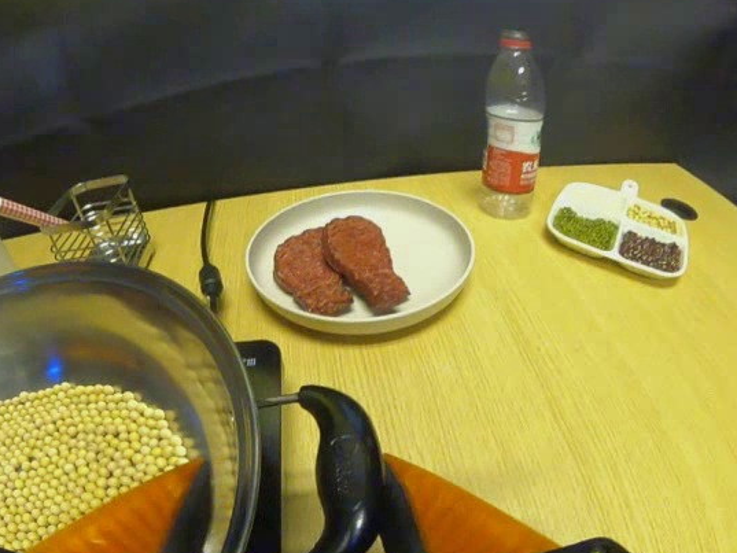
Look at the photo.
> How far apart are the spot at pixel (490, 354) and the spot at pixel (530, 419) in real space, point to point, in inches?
~2.6 inches
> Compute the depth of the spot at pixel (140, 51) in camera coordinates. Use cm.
39.1 centimeters or so.
